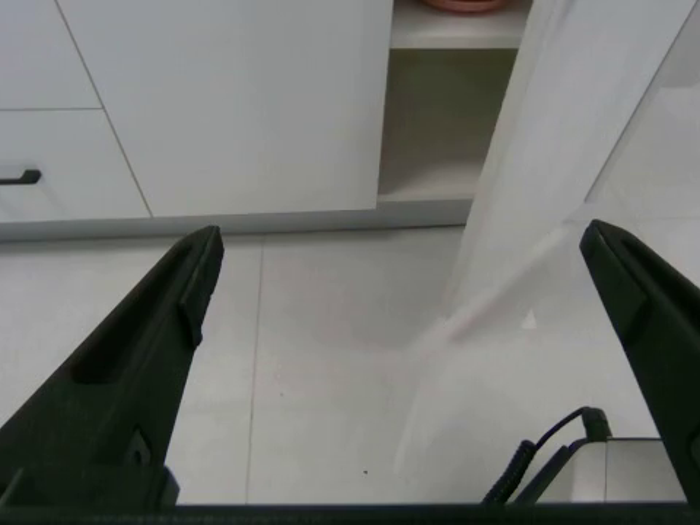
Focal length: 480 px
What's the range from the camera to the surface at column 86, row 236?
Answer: 0.933 m.
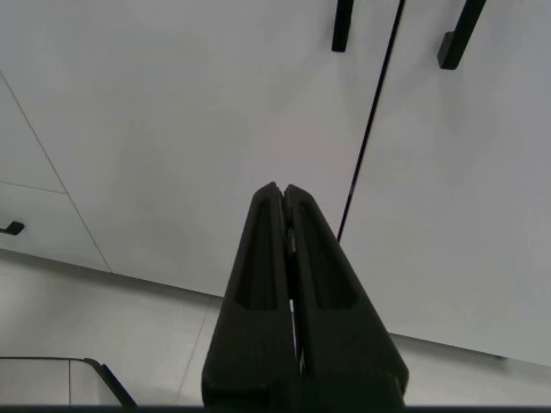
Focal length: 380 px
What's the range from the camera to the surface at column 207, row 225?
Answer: 0.500 m.
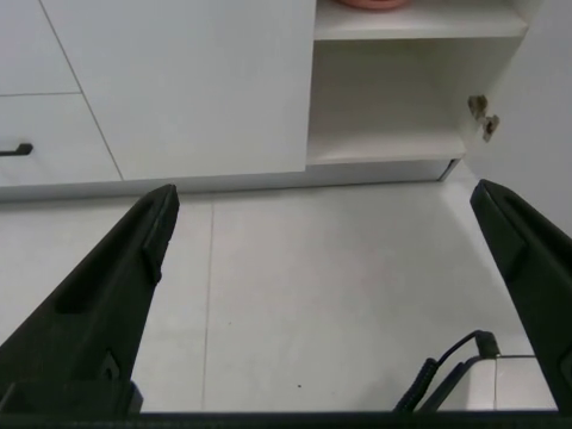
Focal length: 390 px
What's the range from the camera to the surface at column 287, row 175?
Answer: 0.913 m.
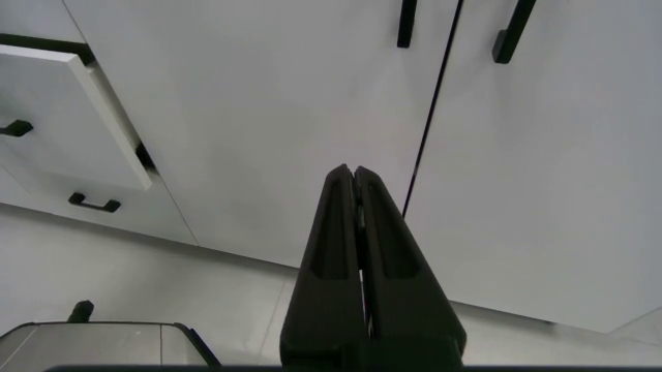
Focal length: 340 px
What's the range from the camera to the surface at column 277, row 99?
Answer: 0.366 m.
